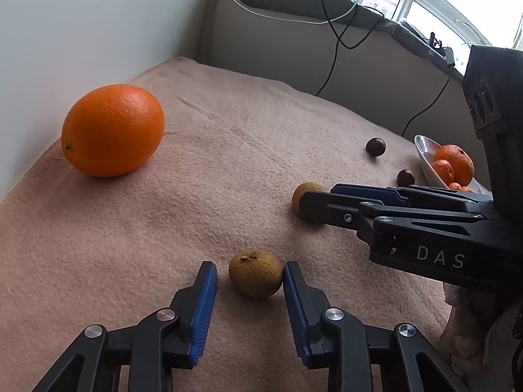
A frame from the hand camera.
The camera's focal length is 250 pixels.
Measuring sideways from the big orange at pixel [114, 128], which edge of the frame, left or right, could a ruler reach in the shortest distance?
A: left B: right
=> A: left
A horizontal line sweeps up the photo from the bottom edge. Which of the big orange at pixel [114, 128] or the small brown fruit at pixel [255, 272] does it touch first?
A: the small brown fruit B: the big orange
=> A: the small brown fruit
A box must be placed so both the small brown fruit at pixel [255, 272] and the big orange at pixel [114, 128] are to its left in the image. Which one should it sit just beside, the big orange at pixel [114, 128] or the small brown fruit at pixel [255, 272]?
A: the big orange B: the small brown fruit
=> B: the small brown fruit
